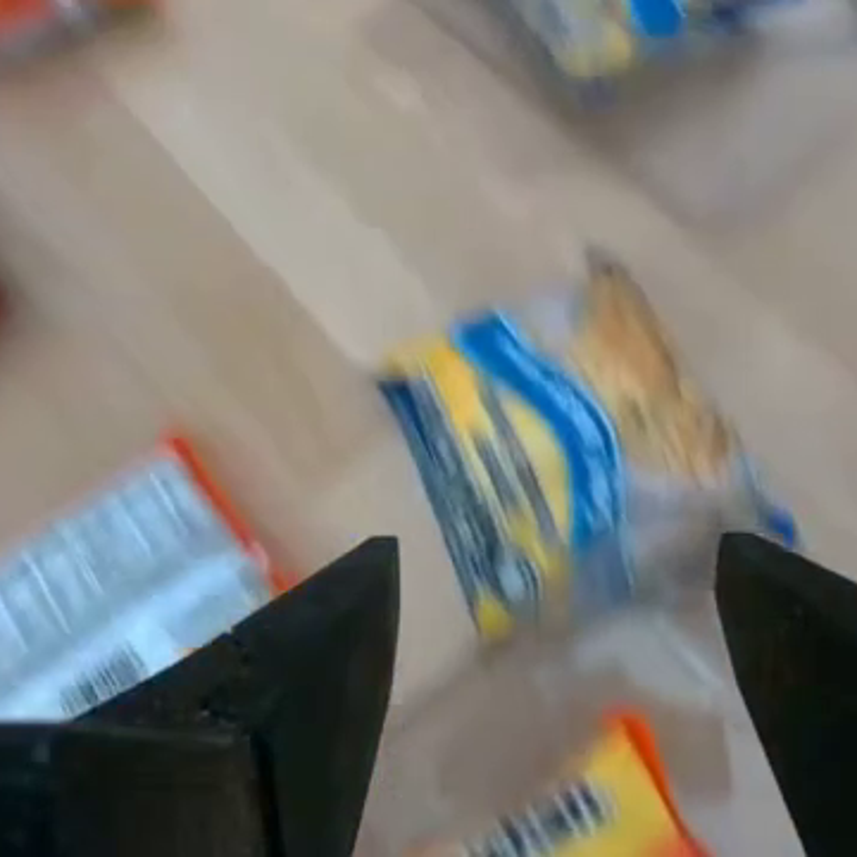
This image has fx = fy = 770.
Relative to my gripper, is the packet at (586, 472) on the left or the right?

right

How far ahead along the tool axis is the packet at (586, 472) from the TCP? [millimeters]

145 mm

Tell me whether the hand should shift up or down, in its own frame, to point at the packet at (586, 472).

down

